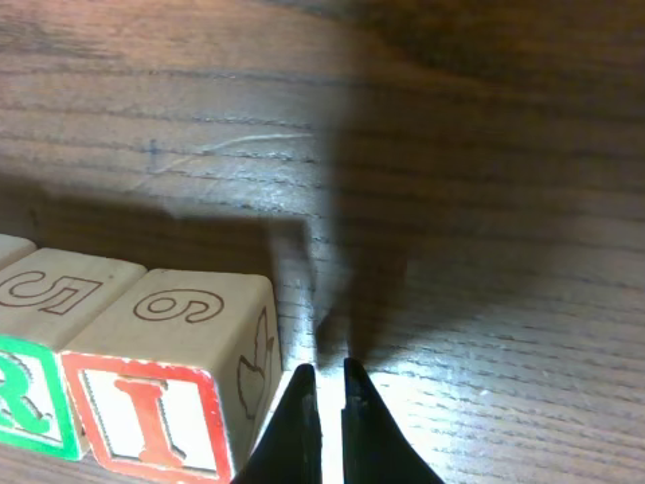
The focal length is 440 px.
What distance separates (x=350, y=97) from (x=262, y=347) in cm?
5.2

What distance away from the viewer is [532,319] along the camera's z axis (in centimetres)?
8.6

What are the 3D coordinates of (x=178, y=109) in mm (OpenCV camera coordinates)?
(-28, -25, 83)

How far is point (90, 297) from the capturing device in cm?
8.7

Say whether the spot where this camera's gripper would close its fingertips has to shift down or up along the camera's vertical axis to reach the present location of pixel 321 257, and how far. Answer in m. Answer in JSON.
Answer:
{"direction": "up", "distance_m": 0.031}

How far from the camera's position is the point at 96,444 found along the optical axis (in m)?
0.084

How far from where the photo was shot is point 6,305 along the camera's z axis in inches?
3.25

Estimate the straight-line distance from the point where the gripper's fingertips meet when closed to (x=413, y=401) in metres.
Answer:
0.023

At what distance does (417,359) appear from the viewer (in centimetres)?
9.6

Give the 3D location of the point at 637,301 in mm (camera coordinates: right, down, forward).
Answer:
(58, 11, 80)

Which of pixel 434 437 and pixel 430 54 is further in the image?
pixel 434 437

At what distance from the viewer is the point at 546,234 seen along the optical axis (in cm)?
7.9

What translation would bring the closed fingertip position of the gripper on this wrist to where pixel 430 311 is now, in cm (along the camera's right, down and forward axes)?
(2.4, -2.0, -0.5)

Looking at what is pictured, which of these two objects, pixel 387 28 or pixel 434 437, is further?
pixel 434 437

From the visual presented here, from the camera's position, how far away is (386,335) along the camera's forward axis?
9.5 cm

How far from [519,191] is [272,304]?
54 mm

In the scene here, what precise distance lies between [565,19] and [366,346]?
70 mm

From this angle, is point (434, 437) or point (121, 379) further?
point (434, 437)

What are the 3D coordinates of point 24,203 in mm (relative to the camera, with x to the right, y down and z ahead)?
(-69, -9, 100)

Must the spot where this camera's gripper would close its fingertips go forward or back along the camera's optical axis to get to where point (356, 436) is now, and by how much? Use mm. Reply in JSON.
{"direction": "back", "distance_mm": 30}

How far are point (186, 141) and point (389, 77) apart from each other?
41 mm

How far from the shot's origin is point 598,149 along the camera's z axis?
7.1 cm

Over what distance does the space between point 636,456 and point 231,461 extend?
0.086 metres

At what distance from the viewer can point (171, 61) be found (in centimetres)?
7.9
